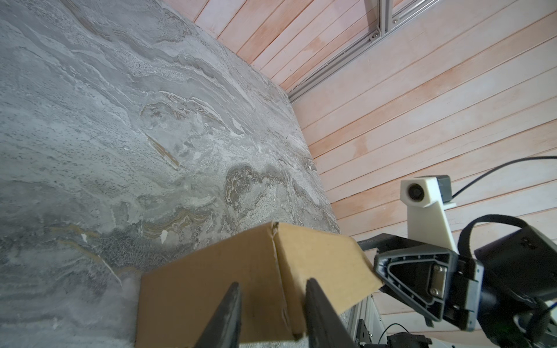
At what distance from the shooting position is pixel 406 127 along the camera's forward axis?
0.647 m

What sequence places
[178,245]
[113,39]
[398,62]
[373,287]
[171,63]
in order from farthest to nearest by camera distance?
[398,62]
[171,63]
[113,39]
[178,245]
[373,287]

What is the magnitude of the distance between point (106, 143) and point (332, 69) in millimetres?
735

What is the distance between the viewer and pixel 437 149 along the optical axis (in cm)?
61.4

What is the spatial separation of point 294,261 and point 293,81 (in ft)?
2.439

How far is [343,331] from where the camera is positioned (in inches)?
2.53

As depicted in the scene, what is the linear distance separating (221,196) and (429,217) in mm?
262

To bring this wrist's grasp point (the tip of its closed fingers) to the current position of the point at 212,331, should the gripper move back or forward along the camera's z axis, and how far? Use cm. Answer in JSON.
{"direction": "back", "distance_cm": 3.0}

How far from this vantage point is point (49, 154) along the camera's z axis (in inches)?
6.04

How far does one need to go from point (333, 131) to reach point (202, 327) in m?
0.740

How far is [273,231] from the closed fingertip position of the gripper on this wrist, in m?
0.025

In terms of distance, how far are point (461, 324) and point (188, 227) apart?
0.290 meters

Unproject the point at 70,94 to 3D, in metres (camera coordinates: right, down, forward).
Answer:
(-0.187, -0.072, 0.180)

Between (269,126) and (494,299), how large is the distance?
467mm

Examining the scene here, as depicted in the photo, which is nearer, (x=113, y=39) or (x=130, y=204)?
(x=130, y=204)

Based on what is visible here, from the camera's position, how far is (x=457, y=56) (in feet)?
1.885

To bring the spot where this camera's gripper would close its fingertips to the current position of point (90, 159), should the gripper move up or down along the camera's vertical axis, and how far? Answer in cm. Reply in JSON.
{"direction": "up", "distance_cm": 6.6}

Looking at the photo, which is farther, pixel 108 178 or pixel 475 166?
pixel 475 166

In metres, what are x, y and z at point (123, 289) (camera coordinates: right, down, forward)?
(-0.124, 0.086, 0.160)

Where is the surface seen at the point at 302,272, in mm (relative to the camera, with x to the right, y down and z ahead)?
(15, 46, 101)

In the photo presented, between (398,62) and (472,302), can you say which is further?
(398,62)

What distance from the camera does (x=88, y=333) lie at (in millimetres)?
136

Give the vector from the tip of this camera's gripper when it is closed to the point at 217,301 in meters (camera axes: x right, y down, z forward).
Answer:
(-0.032, 0.016, 0.017)

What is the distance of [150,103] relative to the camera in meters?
0.245

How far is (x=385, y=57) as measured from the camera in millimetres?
655

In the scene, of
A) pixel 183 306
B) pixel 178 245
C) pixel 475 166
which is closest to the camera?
pixel 183 306

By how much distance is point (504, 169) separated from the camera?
1.812 ft
